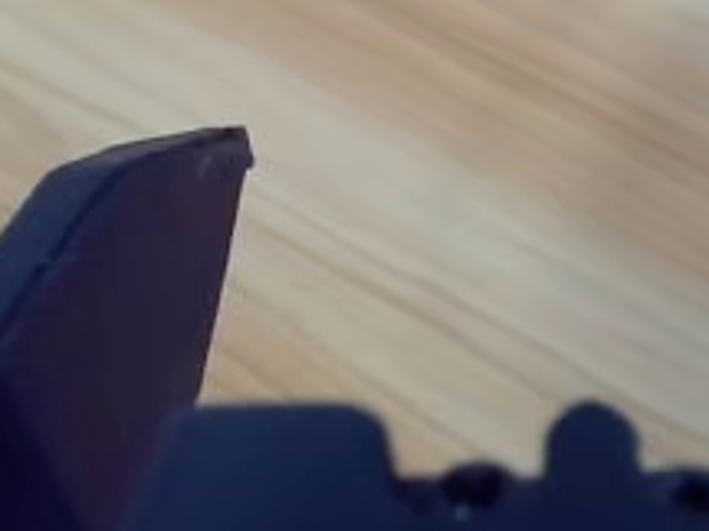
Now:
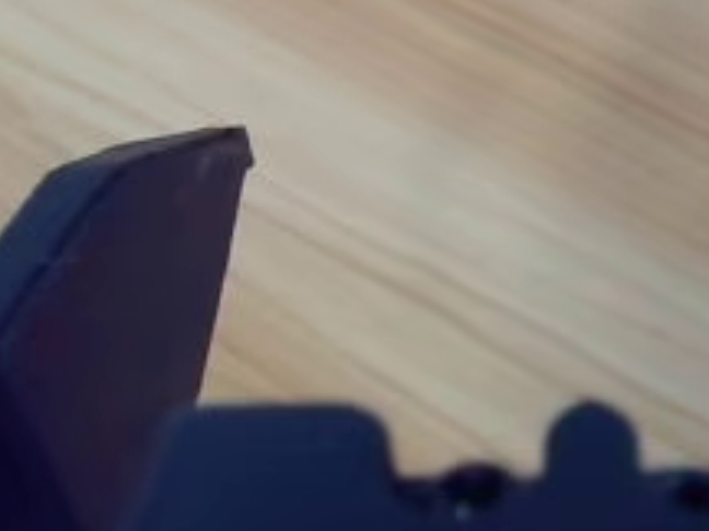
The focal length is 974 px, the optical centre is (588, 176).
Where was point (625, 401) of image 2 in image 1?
[625, 408]
